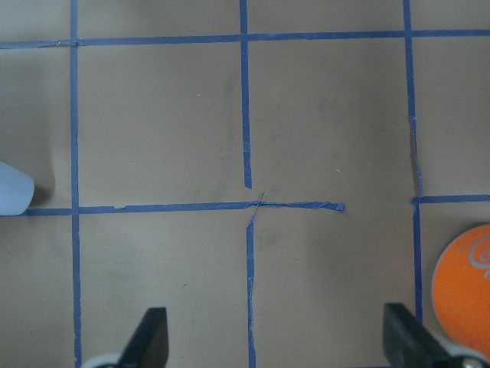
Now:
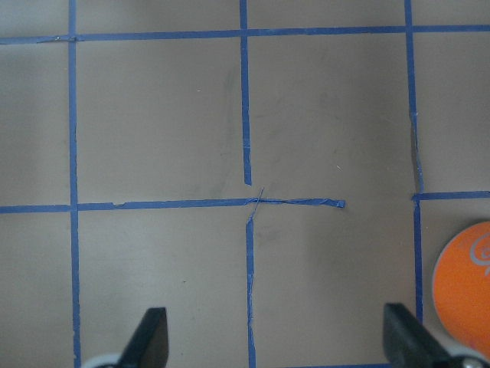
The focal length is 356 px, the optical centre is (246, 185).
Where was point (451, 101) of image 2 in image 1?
[450, 105]
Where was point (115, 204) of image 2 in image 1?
[116, 207]
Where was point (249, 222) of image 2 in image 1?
[249, 226]
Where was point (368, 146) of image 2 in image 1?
[368, 150]
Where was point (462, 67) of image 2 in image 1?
[461, 71]
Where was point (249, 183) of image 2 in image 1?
[250, 187]
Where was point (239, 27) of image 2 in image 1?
[239, 32]
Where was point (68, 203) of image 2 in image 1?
[69, 207]
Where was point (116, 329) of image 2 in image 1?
[117, 332]
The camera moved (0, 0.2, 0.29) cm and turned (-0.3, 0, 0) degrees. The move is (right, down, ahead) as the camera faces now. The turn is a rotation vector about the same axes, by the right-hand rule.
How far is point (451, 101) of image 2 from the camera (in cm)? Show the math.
Same point in image 1: (450, 105)
Lens distortion: small
With the camera's turn undone = (450, 105) rotated by (0.3, 0, 0) degrees = (450, 103)
Shift in y = 103 − 101 = 2 px, too small to triangulate
Depth by eye ≈ 50.6 cm
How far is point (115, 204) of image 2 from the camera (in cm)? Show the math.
Same point in image 1: (116, 207)
Lens distortion: small
With the camera's turn undone = (116, 207) rotated by (0.3, 0, 0) degrees = (116, 205)
Shift in x = 116 − 115 = 1 px, too small to triangulate
Depth by eye ≈ 49.8 cm
